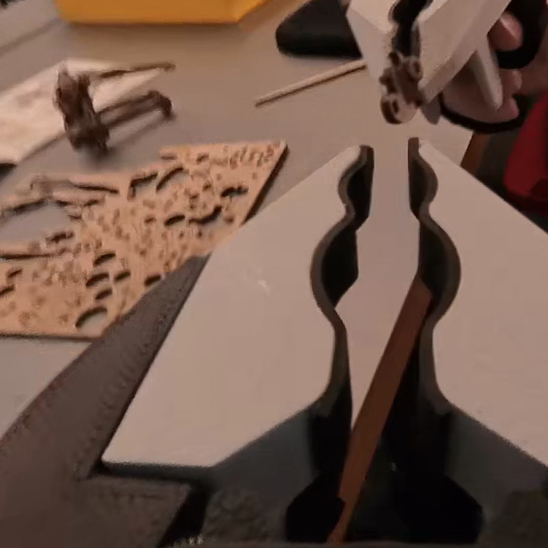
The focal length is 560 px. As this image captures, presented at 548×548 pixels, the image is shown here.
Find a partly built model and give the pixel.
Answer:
[93, 107]

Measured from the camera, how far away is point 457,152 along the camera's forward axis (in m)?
0.326

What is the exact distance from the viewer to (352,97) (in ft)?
1.350

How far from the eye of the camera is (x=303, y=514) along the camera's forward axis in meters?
0.209

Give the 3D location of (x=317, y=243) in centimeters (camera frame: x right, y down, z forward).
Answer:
(0.9, -0.6, 9.9)

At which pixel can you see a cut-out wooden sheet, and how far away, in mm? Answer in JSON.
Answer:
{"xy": [100, 238], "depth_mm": 359}

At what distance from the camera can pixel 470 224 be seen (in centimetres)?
9.6

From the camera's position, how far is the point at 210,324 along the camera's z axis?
8.8 centimetres

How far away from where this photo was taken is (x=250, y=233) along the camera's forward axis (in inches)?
4.11

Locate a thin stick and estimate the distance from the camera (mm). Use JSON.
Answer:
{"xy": [304, 85], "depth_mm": 441}

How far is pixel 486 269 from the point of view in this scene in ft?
0.287

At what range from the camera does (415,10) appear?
0.200 m

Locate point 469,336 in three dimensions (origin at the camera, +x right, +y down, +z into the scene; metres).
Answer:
(0.028, 0.008, 0.078)
